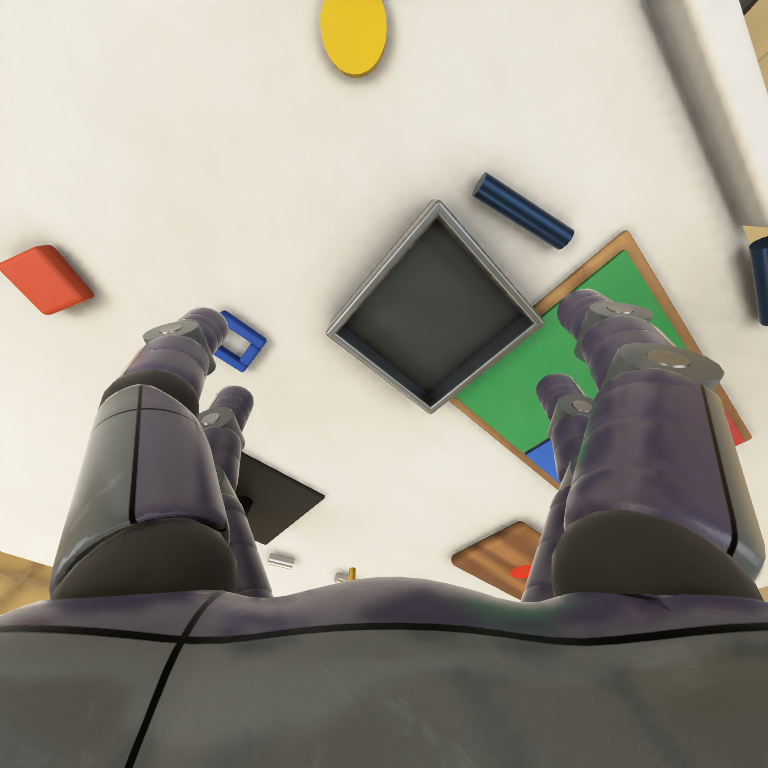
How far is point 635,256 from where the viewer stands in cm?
23.5

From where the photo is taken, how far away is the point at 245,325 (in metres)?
0.270

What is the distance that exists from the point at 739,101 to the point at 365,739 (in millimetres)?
339

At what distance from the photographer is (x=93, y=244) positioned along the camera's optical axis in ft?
0.780

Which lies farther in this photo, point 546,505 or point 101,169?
point 546,505

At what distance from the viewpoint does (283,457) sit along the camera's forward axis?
1.206 feet

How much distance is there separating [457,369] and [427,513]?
24.4cm

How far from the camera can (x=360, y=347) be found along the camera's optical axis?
0.262m

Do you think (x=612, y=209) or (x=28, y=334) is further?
(x=28, y=334)

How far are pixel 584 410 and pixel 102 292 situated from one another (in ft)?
1.212

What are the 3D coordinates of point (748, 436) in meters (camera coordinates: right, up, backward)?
(0.415, -0.060, -0.337)

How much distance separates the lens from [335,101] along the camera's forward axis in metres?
0.191

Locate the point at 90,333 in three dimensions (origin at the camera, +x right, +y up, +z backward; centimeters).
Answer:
(-27.7, 4.8, -27.9)

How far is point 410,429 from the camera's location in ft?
1.121

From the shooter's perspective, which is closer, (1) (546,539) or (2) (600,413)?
(2) (600,413)

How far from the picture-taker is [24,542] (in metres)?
0.475

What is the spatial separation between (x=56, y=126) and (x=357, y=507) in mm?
452

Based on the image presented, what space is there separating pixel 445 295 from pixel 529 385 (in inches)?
5.07

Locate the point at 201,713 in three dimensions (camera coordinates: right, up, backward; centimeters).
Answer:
(-1.4, -2.6, -2.3)

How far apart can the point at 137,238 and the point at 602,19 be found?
13.51 inches

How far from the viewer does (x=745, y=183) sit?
0.212 metres

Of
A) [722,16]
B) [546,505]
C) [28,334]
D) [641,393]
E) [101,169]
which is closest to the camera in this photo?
[641,393]

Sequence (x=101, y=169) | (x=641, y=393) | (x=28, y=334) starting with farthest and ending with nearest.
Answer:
(x=28, y=334) > (x=101, y=169) > (x=641, y=393)
